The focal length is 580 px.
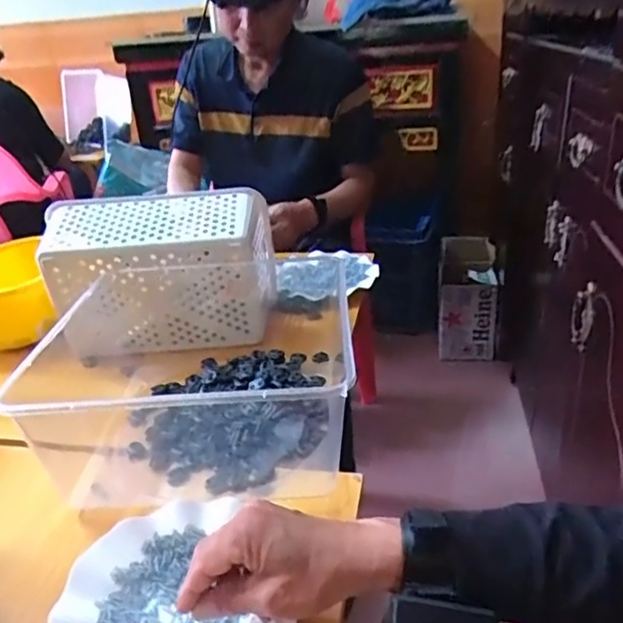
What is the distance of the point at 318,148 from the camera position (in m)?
1.300

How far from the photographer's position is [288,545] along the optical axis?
377 millimetres

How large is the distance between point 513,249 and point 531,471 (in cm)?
63.8

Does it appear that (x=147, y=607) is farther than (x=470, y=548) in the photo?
Yes

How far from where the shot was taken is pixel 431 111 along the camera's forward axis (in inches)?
62.18

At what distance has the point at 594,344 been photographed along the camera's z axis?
2.247 ft

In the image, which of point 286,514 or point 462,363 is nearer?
point 286,514

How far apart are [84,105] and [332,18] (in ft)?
4.467

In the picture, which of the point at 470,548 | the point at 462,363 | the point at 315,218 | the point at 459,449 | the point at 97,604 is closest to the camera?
the point at 470,548

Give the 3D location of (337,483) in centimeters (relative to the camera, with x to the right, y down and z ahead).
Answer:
(2.5, 16.6, 55.7)

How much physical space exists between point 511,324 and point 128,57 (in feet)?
4.274

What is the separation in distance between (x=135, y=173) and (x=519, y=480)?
1.346 m

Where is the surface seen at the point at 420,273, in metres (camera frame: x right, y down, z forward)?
(0.310, -0.106, 1.644)

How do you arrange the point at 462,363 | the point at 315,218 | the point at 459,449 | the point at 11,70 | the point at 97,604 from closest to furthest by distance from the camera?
the point at 97,604 < the point at 315,218 < the point at 459,449 < the point at 462,363 < the point at 11,70

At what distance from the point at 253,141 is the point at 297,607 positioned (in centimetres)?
111.3

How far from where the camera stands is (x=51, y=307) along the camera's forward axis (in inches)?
31.81

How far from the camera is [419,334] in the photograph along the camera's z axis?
168.0 cm

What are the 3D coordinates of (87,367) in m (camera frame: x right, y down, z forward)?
(-0.311, 0.078, 0.810)

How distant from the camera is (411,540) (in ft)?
1.268

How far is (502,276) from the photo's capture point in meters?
1.692

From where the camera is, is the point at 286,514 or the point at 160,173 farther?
the point at 160,173

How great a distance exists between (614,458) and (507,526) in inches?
18.57

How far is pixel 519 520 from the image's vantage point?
0.395 m
